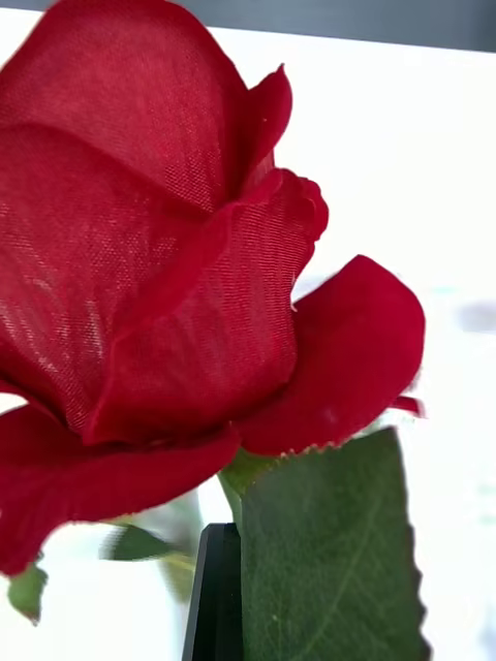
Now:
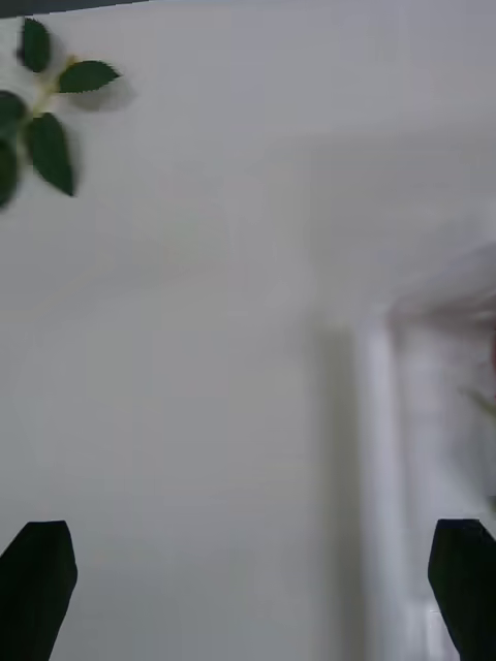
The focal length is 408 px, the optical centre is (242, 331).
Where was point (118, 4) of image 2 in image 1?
out of view
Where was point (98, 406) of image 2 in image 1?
out of view
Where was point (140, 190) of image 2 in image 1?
out of view
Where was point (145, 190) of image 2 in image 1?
out of view
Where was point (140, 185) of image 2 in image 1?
out of view
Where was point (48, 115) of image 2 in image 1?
out of view
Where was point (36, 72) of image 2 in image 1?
out of view
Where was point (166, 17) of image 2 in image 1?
out of view
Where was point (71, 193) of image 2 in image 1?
out of view
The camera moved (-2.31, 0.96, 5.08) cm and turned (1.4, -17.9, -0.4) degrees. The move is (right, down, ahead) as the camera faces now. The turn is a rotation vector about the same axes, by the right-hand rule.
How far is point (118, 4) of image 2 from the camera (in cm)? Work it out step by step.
Match in image 1: out of view, so can't triangulate
Estimated depth ~ 27.9 cm
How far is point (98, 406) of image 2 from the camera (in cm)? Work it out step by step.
Match in image 1: out of view, so can't triangulate
Estimated depth ~ 26.2 cm
